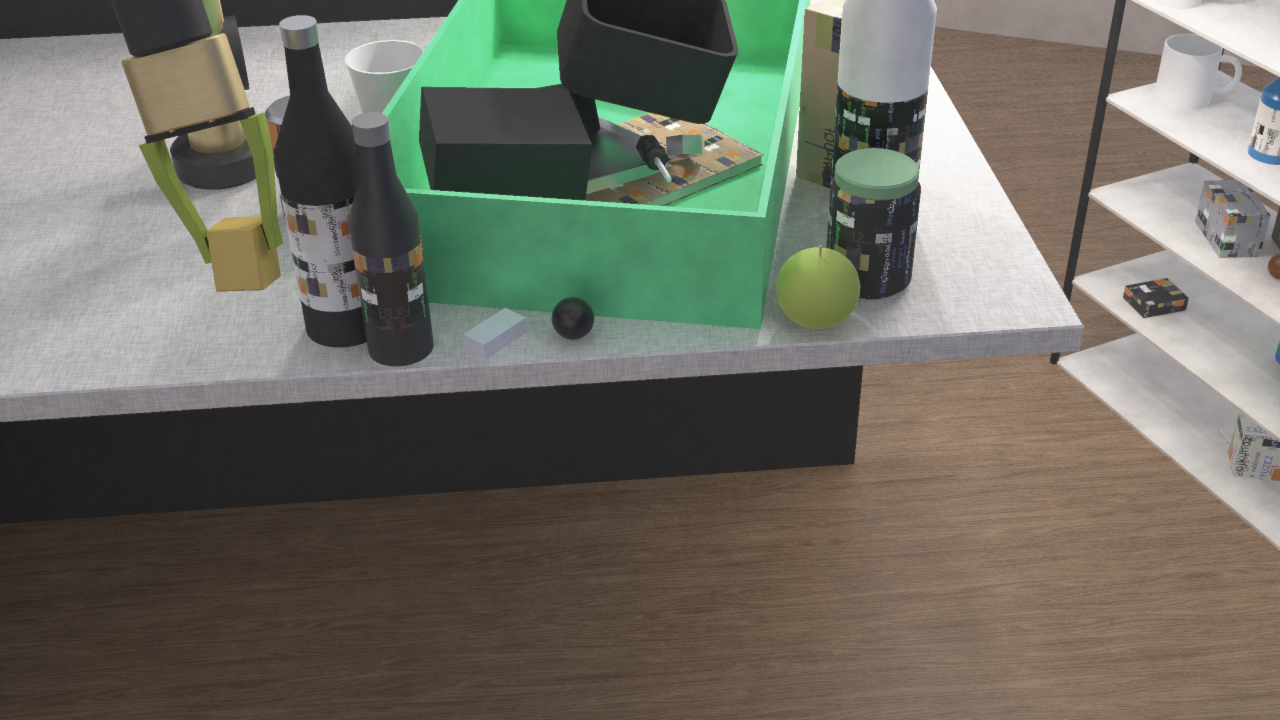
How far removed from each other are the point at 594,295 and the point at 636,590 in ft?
3.24

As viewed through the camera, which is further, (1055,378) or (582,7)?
(1055,378)

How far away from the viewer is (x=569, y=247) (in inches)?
53.02

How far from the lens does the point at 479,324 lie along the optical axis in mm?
1349

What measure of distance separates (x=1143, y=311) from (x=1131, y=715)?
0.76 meters

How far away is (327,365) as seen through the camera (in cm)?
133.0

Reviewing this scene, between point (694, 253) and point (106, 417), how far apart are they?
1.34 metres

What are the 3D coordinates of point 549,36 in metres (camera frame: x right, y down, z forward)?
(-0.116, -0.413, 1.874)

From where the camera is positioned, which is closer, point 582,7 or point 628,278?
point 628,278

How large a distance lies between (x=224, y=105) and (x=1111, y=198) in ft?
5.82

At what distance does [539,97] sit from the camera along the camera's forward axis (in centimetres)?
146.3

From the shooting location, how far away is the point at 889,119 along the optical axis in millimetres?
1406

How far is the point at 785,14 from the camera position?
180.5 cm

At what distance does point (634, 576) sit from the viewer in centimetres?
229.2

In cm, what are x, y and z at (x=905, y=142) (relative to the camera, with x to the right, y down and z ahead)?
(25.8, -21.1, 142.6)

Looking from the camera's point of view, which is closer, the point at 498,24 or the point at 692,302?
the point at 692,302

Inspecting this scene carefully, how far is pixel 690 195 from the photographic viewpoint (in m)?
1.56
